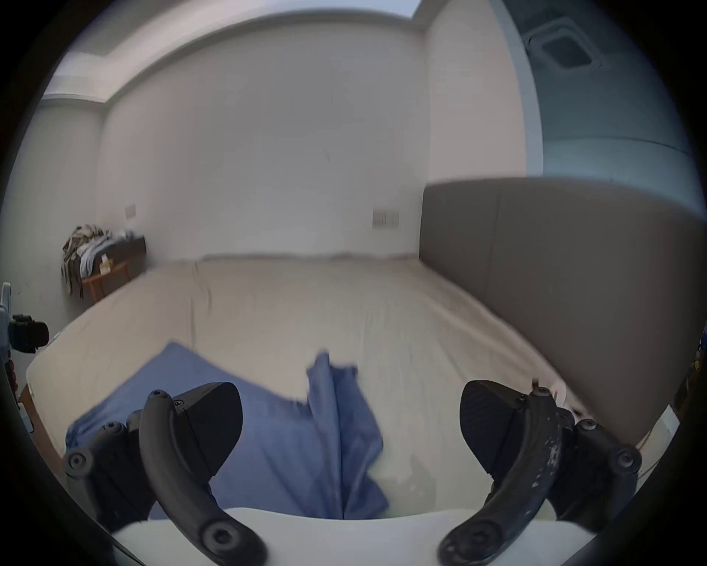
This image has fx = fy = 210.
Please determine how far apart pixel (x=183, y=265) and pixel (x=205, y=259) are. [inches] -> 8.3 inches
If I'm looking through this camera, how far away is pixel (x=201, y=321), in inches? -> 23.8 inches
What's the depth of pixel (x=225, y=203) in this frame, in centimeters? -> 117.6 centimeters
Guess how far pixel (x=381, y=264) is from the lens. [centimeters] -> 132.5 centimeters
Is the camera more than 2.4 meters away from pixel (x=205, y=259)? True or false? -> false
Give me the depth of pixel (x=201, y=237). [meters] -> 1.227 meters
